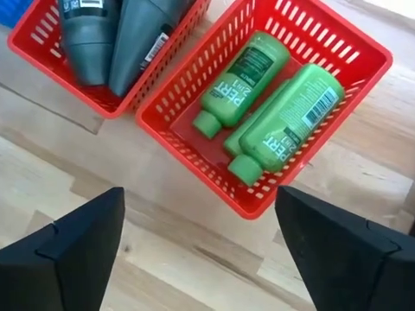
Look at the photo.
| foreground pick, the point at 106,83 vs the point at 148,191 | the point at 106,83 |
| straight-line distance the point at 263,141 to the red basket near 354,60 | 3.9 inches |
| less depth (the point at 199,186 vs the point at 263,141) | the point at 263,141 |
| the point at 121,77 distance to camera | 7.8 inches |
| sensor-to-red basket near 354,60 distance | 9.0 inches |
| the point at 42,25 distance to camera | 8.7 inches |
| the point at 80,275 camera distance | 2.6 inches |
